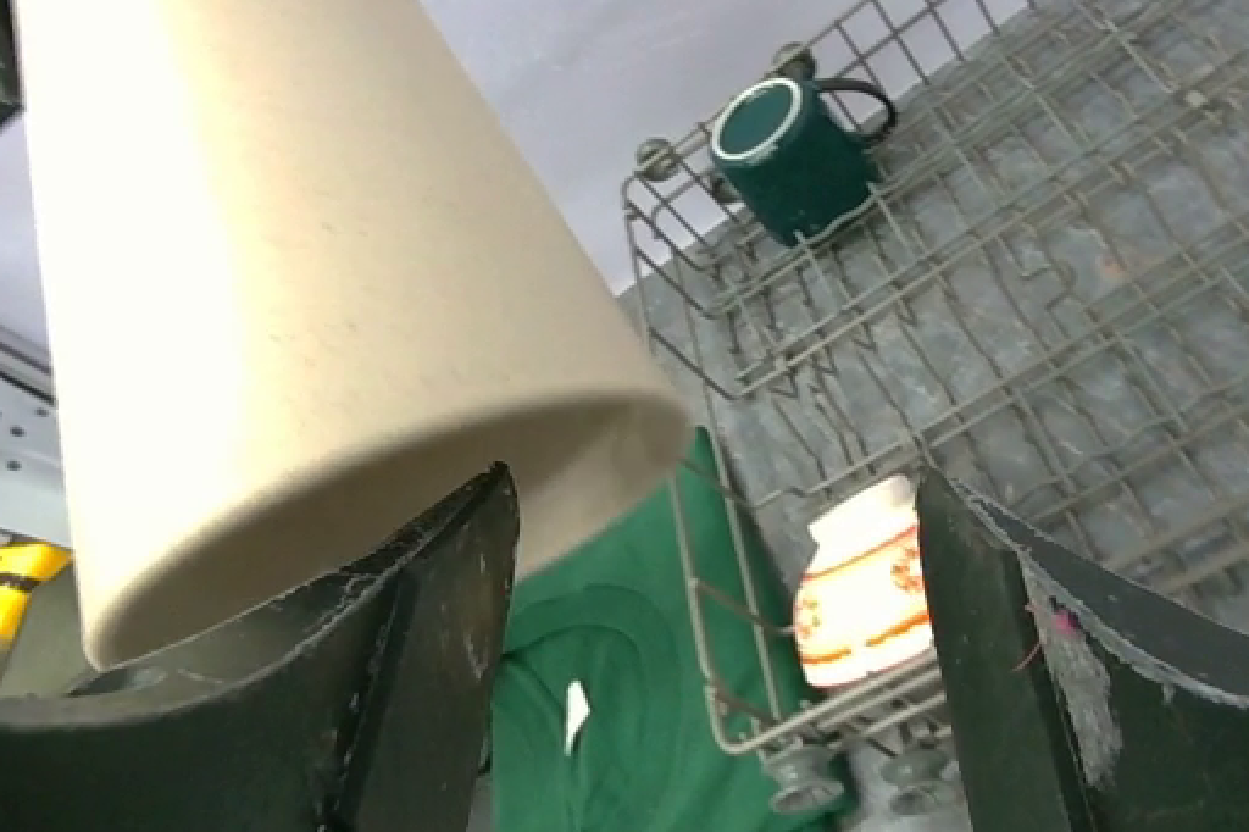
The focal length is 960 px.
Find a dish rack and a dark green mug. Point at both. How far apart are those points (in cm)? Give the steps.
Dish rack: at (1169, 281), depth ≈ 49.1 cm
Dark green mug: at (801, 172), depth ≈ 62.0 cm
Gap across the image ≈ 19.9 cm
Depth gap = 62.0 - 49.1 = 12.9 cm
Straight-line distance = sqrt(gap across the image^2 + depth gap^2) = sqrt(19.9^2 + 12.9^2) = 23.7 cm
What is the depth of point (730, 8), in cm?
72.0
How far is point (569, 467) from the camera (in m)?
0.162
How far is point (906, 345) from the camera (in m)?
0.578
